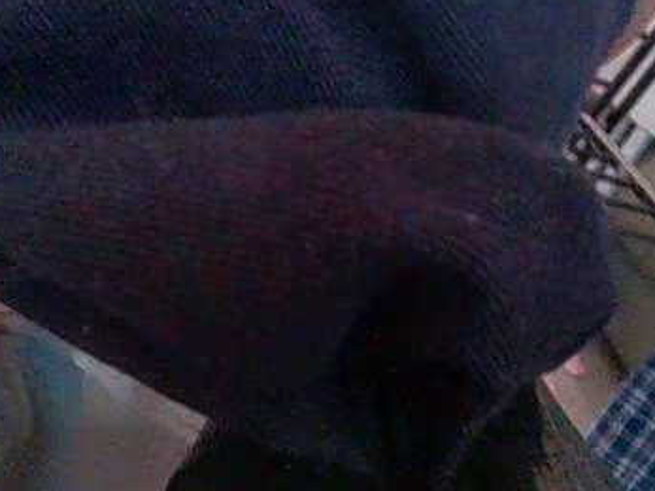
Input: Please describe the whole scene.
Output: Dark, ribbed knit fabric hangs in folds close to the camera and fills most of the view. Around it are a pale surface at the lower left, some dark bars at the upper right and a bit of blue plaid cloth at the lower right. The picture is dim and grainy.
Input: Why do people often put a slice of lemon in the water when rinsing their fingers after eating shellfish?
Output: The lemon's acid helps cut the fishy smell on their fingers.
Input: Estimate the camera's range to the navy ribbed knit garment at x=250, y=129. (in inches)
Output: 2.3 inches
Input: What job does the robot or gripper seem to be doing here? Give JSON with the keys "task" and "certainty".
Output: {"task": "handling a piece of clothing, perhaps to fold or sort it", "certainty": "low"}
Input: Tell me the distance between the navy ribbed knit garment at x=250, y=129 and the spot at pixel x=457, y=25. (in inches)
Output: 0.8 inches
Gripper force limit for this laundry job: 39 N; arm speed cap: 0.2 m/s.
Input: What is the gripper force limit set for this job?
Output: The gripper force limit is 39 N.
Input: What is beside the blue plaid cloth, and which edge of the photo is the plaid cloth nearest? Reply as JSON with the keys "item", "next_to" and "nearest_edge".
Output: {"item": "blue plaid cloth", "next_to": "dark knit fabric", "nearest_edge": "right"}
